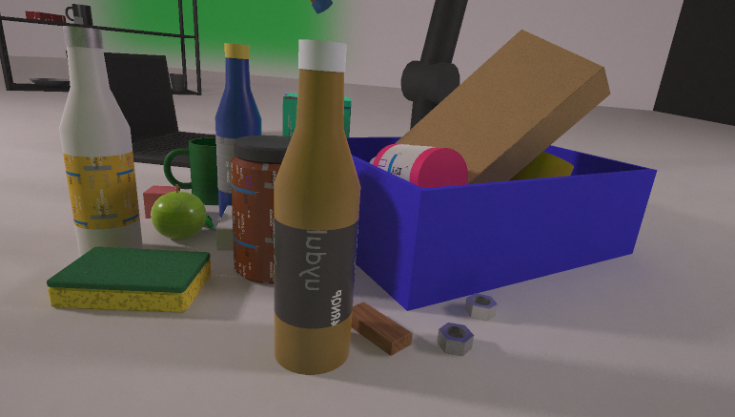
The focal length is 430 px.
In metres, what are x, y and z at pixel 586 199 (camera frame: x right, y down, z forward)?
(0.257, -0.010, 0.495)

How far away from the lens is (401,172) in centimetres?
44.7

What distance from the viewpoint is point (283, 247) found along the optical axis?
29.2 centimetres

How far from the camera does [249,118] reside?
565 mm

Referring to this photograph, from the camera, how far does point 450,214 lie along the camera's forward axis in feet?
1.301

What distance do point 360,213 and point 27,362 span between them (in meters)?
0.305

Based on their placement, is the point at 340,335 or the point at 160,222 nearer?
the point at 340,335

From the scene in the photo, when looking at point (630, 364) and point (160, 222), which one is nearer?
point (630, 364)

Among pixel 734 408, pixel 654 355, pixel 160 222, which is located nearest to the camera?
pixel 734 408

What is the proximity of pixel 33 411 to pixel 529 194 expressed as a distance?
437 millimetres

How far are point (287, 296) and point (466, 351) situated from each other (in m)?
0.158

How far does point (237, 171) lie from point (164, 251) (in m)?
0.117

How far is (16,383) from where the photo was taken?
293mm

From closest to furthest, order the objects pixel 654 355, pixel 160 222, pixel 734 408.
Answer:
pixel 734 408
pixel 654 355
pixel 160 222

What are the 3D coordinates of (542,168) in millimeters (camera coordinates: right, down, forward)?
(211, -48, 510)

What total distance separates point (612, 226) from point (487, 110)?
22.1cm

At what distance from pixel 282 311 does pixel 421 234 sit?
14.5 cm

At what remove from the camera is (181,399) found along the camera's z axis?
0.287 metres

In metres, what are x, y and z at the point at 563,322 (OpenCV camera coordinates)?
(0.190, 0.110, 0.409)

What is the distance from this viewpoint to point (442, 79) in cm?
93.8

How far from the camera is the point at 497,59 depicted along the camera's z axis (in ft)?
1.836

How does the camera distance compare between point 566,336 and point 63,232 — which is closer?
point 566,336

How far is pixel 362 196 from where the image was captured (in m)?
0.467
